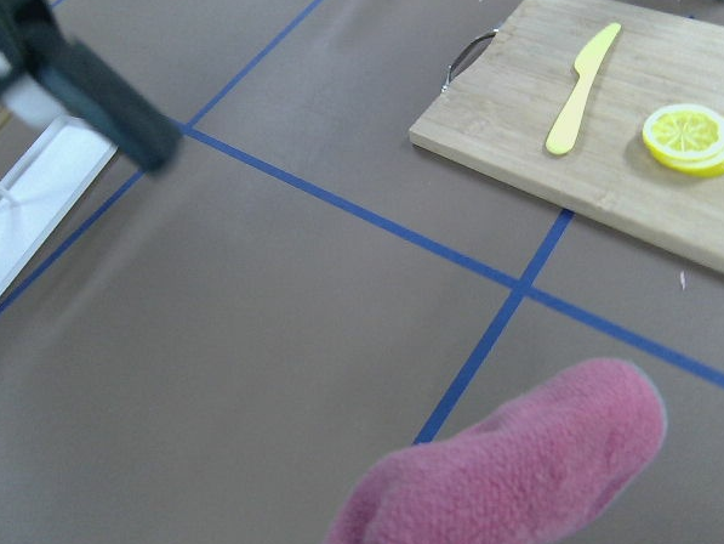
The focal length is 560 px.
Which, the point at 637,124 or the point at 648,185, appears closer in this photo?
the point at 648,185

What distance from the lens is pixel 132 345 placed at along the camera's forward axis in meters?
0.476

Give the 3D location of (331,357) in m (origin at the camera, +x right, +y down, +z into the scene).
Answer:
(-0.023, 0.065, 0.430)

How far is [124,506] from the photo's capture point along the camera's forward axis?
0.404m

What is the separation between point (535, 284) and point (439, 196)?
117 millimetres

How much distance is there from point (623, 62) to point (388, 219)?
0.258 metres

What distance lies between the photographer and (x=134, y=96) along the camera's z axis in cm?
27.3

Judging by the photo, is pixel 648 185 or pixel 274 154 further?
pixel 274 154

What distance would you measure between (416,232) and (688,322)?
0.210 meters

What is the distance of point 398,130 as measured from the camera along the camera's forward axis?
0.539 m

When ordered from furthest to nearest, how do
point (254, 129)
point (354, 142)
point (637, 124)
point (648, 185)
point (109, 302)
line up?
point (254, 129) → point (354, 142) → point (109, 302) → point (637, 124) → point (648, 185)

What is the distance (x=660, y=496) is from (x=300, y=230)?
33.4cm

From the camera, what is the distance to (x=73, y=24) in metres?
0.776

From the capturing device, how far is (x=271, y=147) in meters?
0.565

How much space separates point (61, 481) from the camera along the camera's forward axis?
42.5 centimetres

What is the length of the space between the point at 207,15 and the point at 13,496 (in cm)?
58.2

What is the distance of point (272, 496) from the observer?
38.6cm

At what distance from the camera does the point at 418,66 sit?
1.905 feet

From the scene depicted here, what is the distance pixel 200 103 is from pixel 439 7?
0.288 metres

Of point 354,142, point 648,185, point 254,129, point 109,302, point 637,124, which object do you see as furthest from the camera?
point 254,129

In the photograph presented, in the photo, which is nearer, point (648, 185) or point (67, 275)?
point (648, 185)

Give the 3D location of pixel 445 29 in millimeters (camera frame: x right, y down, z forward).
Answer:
(90, -261, 602)

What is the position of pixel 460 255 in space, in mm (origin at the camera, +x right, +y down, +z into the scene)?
(79, -13, 452)
